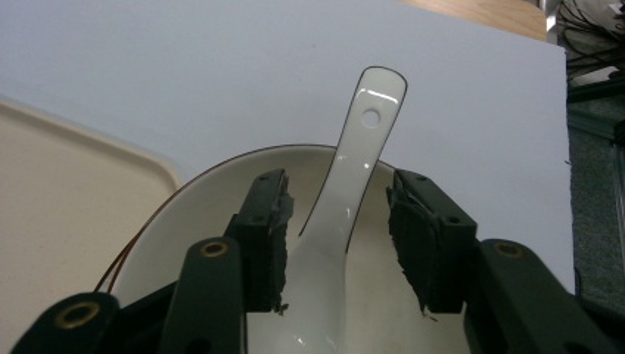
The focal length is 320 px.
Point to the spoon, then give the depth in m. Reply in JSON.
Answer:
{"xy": [347, 183], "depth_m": 0.112}

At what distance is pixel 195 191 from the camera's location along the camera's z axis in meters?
0.110

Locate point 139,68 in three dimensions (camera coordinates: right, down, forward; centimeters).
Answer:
(-12.5, -7.8, 23.1)

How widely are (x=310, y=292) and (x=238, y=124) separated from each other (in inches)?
5.61

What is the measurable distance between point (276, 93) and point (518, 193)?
17.7cm

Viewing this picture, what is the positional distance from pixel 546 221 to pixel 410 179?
0.165 m

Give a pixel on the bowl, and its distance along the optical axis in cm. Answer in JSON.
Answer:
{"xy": [221, 177], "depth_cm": 11.4}

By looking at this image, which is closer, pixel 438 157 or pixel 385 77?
pixel 385 77

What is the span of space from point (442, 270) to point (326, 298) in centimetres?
4.7

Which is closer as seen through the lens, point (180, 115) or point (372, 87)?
point (372, 87)

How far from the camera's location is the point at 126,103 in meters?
0.215

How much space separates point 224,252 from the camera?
0.221 ft

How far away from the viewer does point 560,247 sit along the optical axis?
19.4cm

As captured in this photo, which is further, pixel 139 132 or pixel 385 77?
pixel 139 132

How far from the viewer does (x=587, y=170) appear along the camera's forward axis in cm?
114.5

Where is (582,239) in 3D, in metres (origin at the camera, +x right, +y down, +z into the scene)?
(0.866, 0.202, 1.016)

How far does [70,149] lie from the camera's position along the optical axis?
7.52 inches

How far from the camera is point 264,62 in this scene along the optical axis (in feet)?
0.799

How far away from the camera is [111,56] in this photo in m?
0.234
